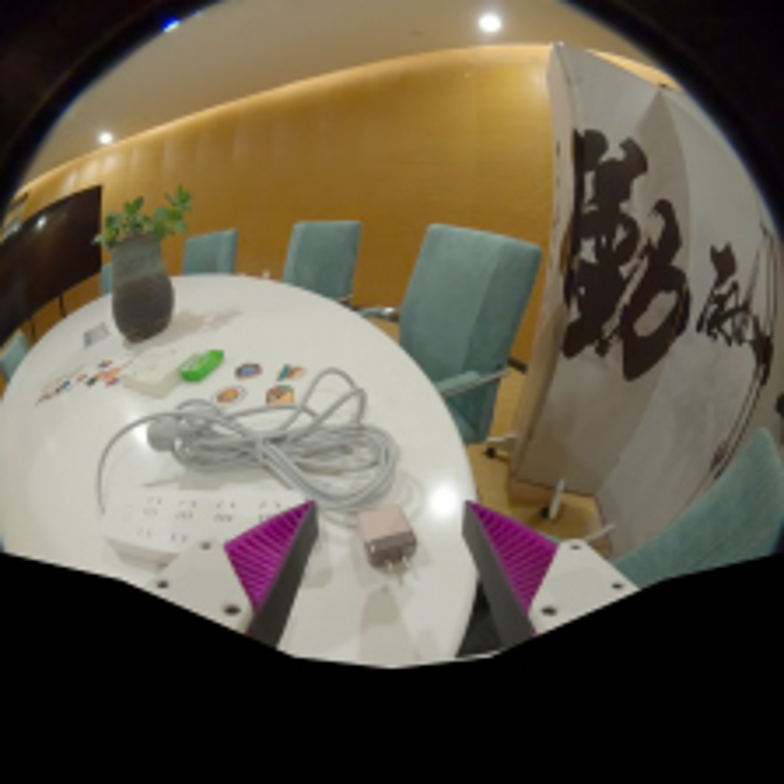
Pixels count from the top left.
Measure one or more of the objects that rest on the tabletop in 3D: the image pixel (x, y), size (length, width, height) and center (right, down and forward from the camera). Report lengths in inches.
beige power adapter: [386, 537], [1.6, 1.5, 1.3], [-0.2, 4.7, 9.1] in
gray coiled cable: [201, 435], [15.6, 7.3, 2.6], [-7.9, 3.1, 9.7] in

